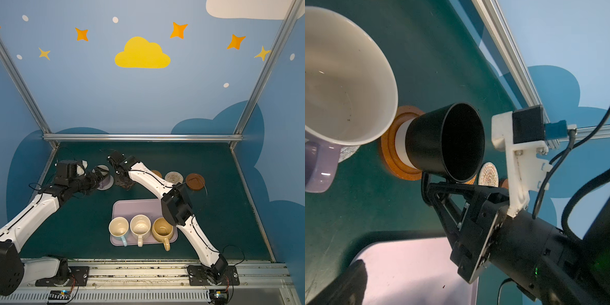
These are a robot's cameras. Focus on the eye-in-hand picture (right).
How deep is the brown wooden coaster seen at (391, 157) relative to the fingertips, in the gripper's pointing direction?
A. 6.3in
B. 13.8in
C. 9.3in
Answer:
A. 6.3in
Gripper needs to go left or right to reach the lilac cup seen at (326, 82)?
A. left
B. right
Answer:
A. left
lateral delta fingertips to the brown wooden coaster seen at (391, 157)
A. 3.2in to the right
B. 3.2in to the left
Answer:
B. 3.2in to the left
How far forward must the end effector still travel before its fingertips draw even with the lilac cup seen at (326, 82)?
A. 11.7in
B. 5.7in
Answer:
B. 5.7in
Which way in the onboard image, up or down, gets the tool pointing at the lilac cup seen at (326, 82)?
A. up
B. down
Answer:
A. up
